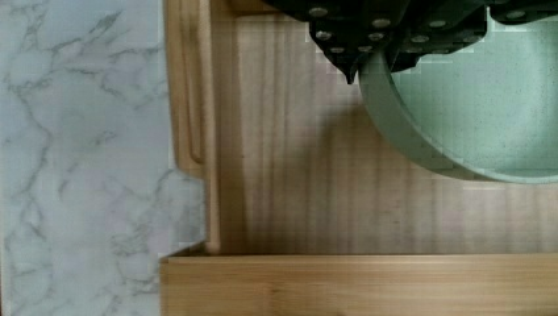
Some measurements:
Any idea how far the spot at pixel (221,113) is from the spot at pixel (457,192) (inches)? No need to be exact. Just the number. 8
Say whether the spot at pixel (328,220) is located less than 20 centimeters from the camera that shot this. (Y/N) N
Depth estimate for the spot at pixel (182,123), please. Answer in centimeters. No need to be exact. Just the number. 36
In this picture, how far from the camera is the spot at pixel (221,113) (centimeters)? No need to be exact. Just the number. 28
